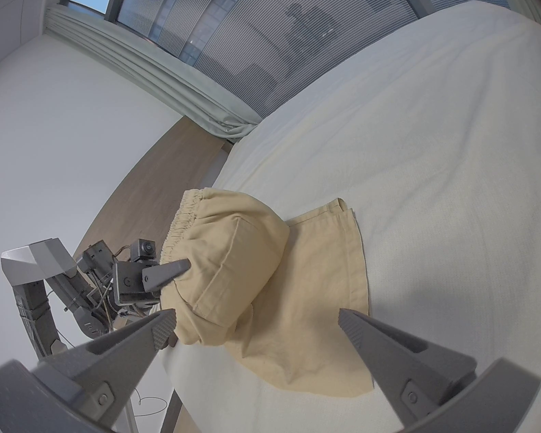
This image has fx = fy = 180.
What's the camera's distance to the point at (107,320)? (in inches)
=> The depth is 7.3 inches.
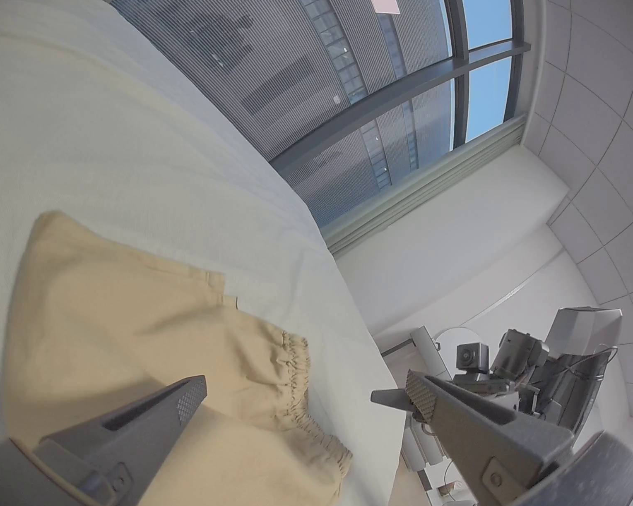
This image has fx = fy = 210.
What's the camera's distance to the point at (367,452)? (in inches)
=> The depth is 11.8 inches.
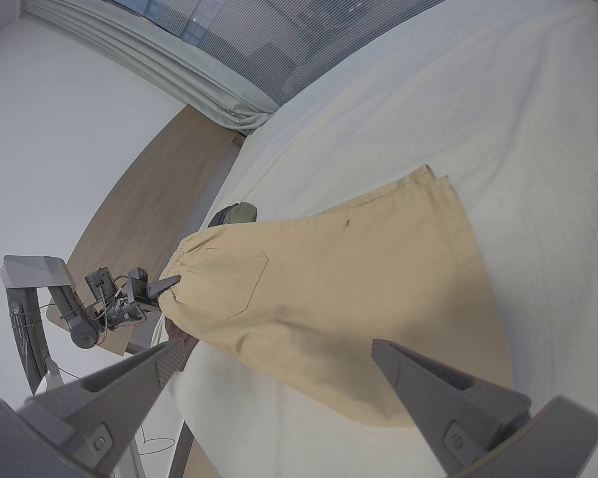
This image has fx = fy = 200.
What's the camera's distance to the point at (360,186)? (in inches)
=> The depth is 12.1 inches.
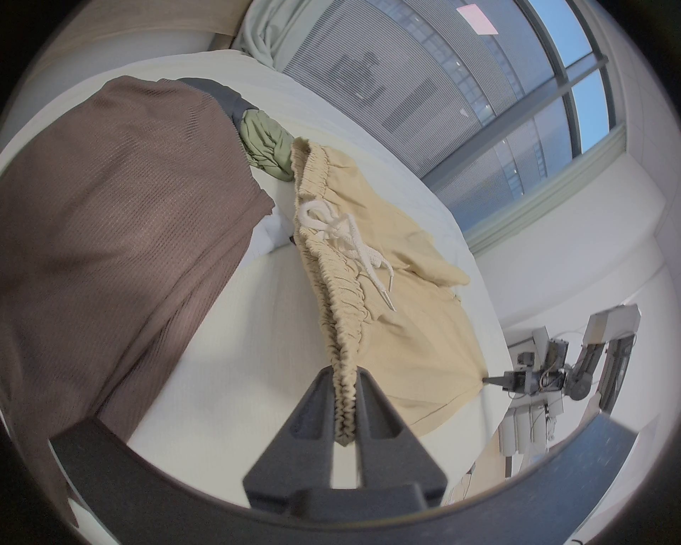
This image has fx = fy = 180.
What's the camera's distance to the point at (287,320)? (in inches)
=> The depth is 6.3 inches.
